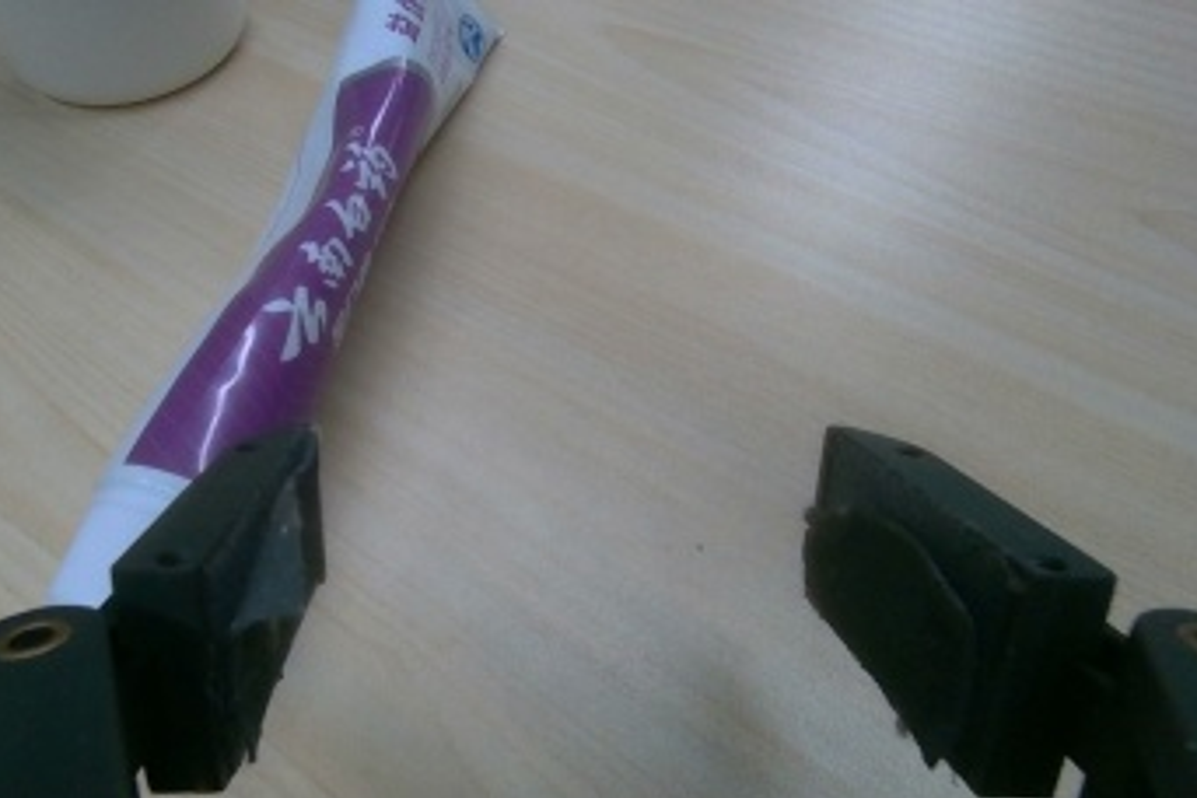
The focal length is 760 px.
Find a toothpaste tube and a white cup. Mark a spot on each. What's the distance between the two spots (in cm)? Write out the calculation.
Toothpaste tube: at (243, 390), depth ≈ 12.7 cm
White cup: at (96, 50), depth ≈ 20.0 cm
Gap across the image ≈ 11.3 cm
Depth gap = 20.0 - 12.7 = 7.3 cm
Distance = √(gap across the image² + depth gap²) = √(11.3² + 7.3²) = 13.5 cm
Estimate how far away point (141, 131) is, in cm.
21.1
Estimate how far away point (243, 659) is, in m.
0.072
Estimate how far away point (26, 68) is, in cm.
21.1
